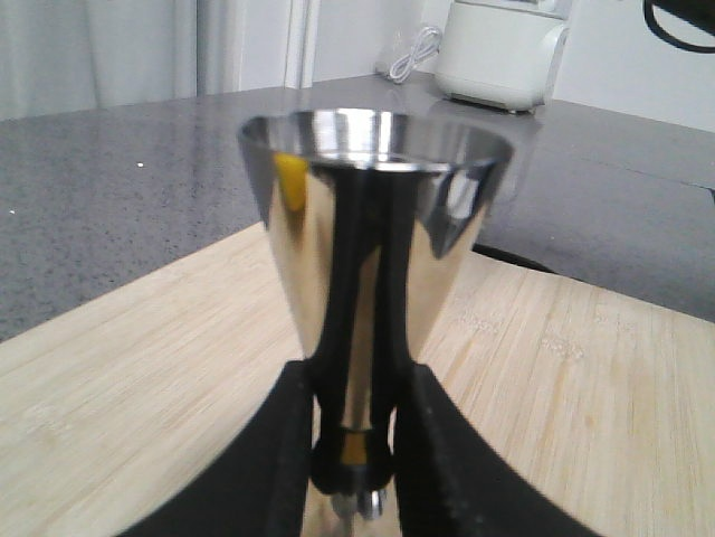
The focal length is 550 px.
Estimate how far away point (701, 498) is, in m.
0.189
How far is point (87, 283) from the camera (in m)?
0.288
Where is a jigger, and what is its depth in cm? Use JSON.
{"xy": [373, 198], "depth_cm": 7.3}
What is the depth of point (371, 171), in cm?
7.1
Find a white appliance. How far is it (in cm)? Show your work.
Pixel: (499, 45)
Endpoints: (444, 39), (555, 64)
Apparent span = √((555 - 444)² + (64 - 39)²) = 114 px
Physical span ≈ 19.5 cm
Depth = focal length · physical span / apparent span = 550 · 19.5 / 114 = 94.1 cm
